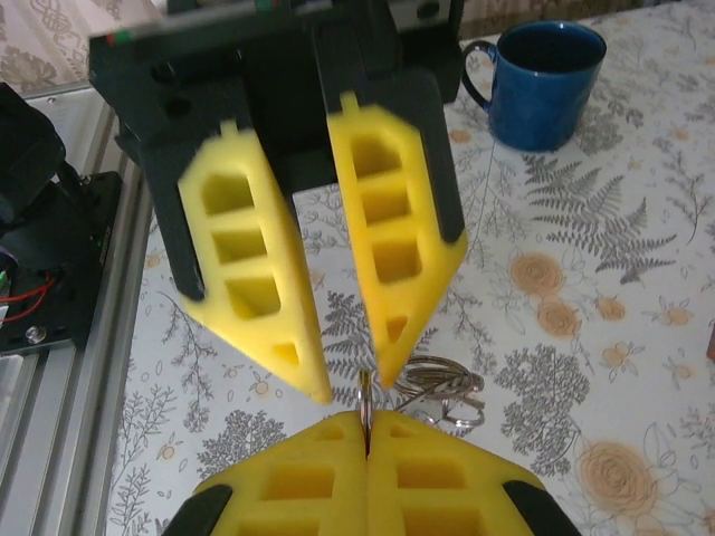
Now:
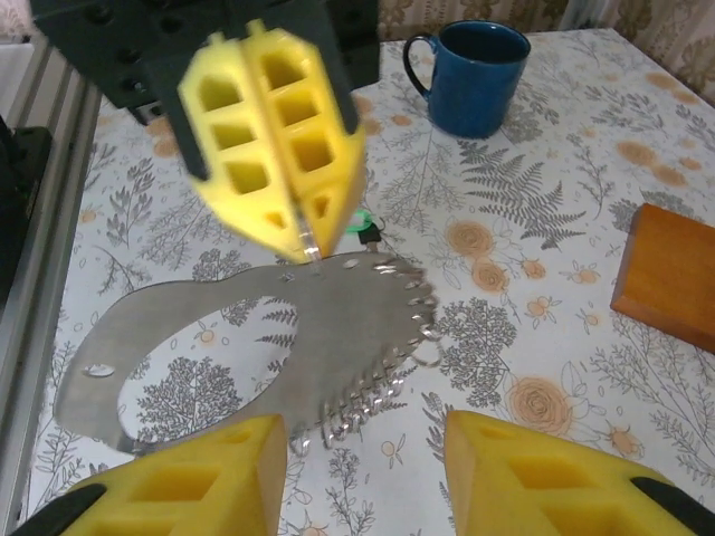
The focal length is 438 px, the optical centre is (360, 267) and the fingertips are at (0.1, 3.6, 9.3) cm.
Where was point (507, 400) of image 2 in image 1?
[578, 468]
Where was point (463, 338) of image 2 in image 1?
[527, 393]
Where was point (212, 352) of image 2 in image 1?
[266, 405]
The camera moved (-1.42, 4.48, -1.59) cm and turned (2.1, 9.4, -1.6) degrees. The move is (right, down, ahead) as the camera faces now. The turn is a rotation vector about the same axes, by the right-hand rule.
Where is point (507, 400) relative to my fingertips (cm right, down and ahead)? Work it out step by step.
In image 1: (578, 468)
Lens distortion: small
Corrected for the turn = (578, 468) rotated by (-2.1, -9.4, 1.6) degrees = (492, 479)
Shift in y = 479 - 400 = 79 px
Pixels from centre = 479 - 267 = 212 px
Depth = (focal length * move down - pixels from centre * move ahead) / shift = (438 * 4.48 - 212 * (-1.59)) / 79 = (1962.24 - (-337.08)) / 79 = 2299.32 / 79 = 29.1 cm
Right of the camera = (x - centre x) * depth / focal length = (507 - 360) * 29.1 / 438 = 9.8 cm
Down from the camera = (y - centre y) * depth / focal length = (400 - 267) * 29.1 / 438 = 8.8 cm
Offset = (right, down, depth) - fingertips = (9.8, 8.8, 29.1) - (0.1, 3.6, 9.3) = (9.7, 5.2, 19.8) cm
Between the fingers? no
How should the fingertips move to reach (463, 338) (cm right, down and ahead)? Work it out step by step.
In image 1: (527, 393)
Lens distortion: small
Corrected for the turn = (527, 393) rotated by (-2.1, -9.4, 1.6) degrees = (447, 408)
Shift in y = 408 - 338 = 70 px
Pixels from centre = 408 - 267 = 141 px
Depth = (focal length * move down - pixels from centre * move ahead) / shift = (438 * 4.48 - 141 * (-1.59)) / 70 = (1962.24 - (-224.19)) / 70 = 2186.43 / 70 = 31.2 cm
Right of the camera = (x - centre x) * depth / focal length = (463 - 360) * 31.2 / 438 = 7.3 cm
Down from the camera = (y - centre y) * depth / focal length = (338 - 267) * 31.2 / 438 = 5.1 cm
Offset = (right, down, depth) - fingertips = (7.3, 5.1, 31.2) - (0.1, 3.6, 9.3) = (7.2, 1.5, 21.9) cm
Between the fingers? no
